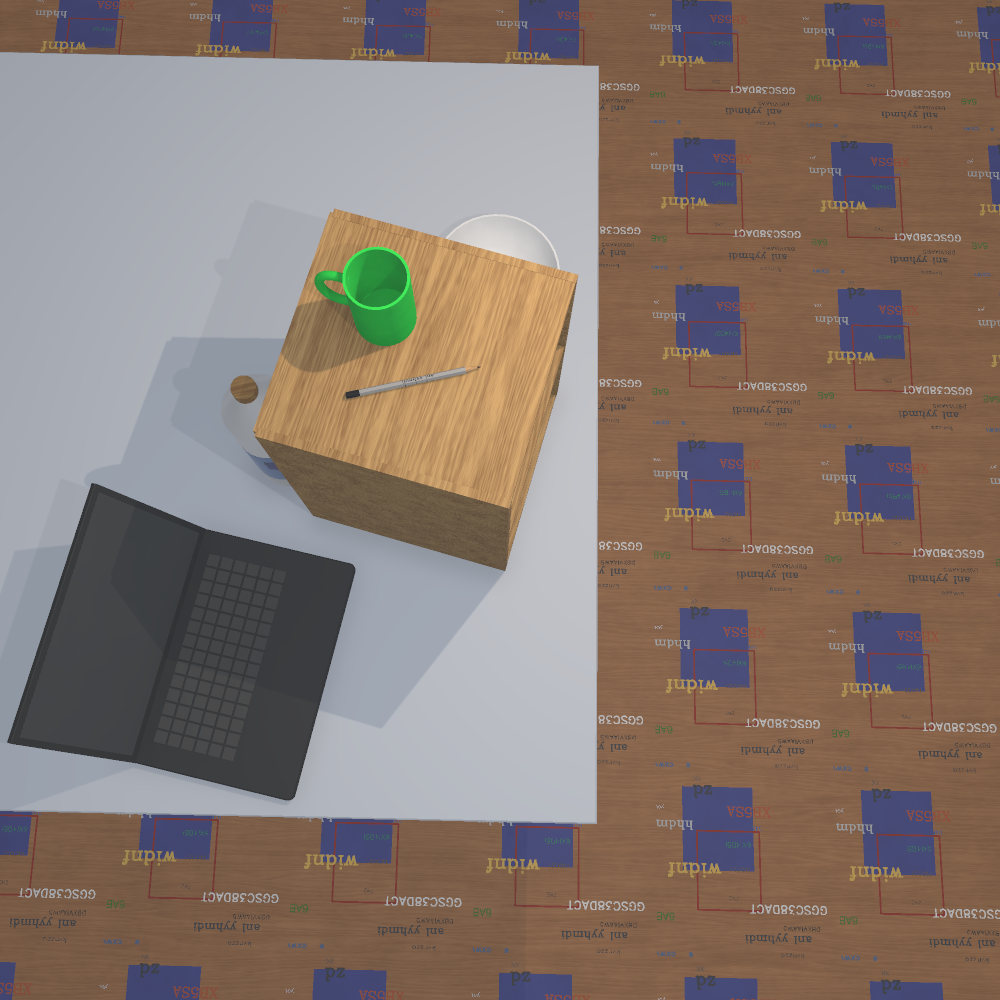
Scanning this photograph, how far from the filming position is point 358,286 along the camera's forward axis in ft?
3.994

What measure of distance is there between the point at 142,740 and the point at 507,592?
0.531 m

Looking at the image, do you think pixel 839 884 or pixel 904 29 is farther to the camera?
pixel 904 29

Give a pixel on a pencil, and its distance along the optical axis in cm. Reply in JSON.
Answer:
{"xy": [409, 382], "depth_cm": 122.9}

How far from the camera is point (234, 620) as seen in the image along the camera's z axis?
1576mm

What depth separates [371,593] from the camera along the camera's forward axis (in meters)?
1.599

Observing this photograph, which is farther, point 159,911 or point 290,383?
point 159,911

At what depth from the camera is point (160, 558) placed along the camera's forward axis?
1.539 meters

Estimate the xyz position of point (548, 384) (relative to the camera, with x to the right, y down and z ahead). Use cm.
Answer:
(6.1, -14.6, 144.7)

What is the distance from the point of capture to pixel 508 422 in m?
1.227

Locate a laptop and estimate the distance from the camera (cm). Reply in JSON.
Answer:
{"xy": [184, 649], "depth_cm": 156.7}

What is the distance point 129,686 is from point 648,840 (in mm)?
1077

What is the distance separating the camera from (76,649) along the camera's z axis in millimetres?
1436

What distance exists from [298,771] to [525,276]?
729 millimetres

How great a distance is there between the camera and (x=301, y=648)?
156.9 centimetres

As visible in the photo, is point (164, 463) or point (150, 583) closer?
point (150, 583)

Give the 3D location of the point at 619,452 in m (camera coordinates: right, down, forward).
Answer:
(0.242, -0.096, 2.323)

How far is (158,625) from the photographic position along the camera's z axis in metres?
1.547

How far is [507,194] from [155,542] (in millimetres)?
730
